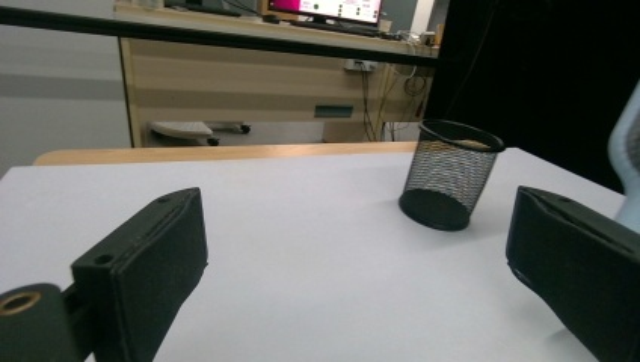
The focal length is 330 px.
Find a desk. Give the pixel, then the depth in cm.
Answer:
(255, 91), 145.9 cm

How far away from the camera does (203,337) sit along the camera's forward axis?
0.20 meters

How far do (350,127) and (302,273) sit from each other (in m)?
1.58

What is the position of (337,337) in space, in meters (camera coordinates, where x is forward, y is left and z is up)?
(0.215, -0.011, -0.103)

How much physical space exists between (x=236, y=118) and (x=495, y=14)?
3.822 ft

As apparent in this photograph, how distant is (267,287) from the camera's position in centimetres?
24.6

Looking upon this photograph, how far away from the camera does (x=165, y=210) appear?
0.08m

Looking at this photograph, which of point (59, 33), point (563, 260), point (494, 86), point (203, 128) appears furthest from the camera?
point (203, 128)

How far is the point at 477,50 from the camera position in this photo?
4.449 ft

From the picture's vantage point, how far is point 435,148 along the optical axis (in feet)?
1.07

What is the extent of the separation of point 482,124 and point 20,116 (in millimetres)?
1757

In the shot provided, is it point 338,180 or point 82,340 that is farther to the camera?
point 338,180

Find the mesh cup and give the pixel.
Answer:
[450, 174]

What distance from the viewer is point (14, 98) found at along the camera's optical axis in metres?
1.08

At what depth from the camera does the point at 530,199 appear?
3.36 inches

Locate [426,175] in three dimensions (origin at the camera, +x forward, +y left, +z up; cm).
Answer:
(34.5, -11.1, 0.6)

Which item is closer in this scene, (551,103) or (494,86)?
(551,103)

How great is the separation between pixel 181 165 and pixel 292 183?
0.14 m

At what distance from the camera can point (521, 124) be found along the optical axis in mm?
1257
